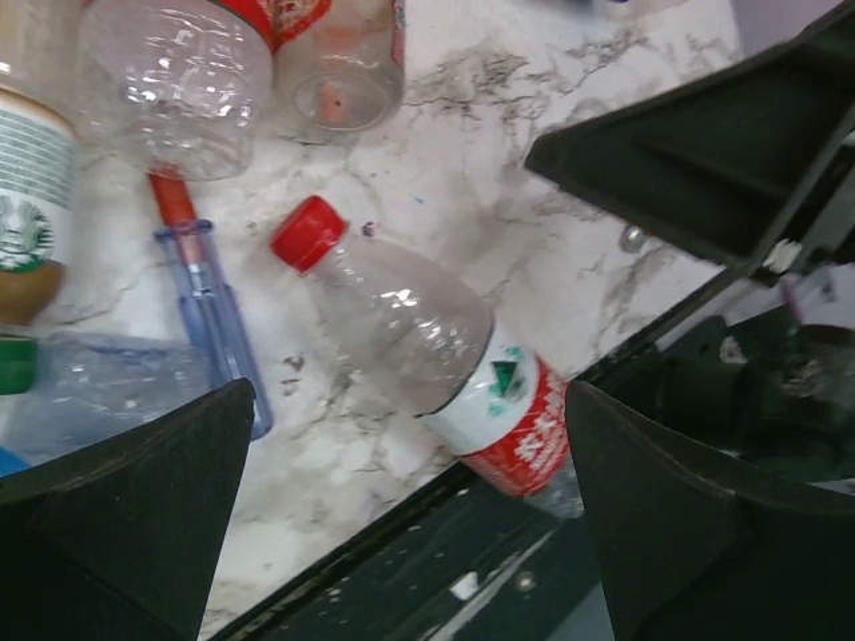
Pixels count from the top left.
1. If a tool sweeps the green cap at column 19, row 353 rightward in the camera image, does the green cap at column 19, row 353 get closer to the bottle at column 405, row 319?
Yes.
2. A helper must lay a rope straight from the camera to one object. Which requires the shortest rope, the bottle at column 405, row 319 or the green cap at column 19, row 353?
The green cap.
3. In standard pixel coordinates, does the green cap at column 19, row 353 have a larger x-coordinate than the bottle at column 405, row 319?
No.
4. If the bottle at column 405, row 319 and the green cap at column 19, row 353 swapped places, would the bottle at column 405, row 319 look smaller to the camera afterward?
No.
